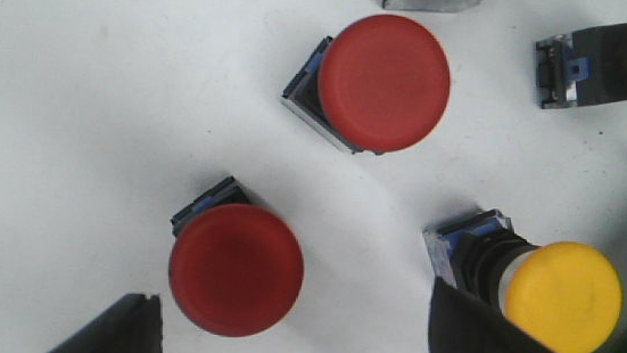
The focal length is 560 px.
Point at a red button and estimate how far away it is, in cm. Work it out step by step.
Location: (236, 262)
Edge pixels: (170, 270), (303, 270)
Apparent size = 303 − 170 = 133 px
Actual size ≈ 3.8 cm
Distance = focal length × actual size / apparent size = 560 × 3.8 / 133 = 16.0 cm
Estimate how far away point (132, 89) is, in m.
0.219
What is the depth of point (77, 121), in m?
0.218
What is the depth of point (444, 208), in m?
0.245
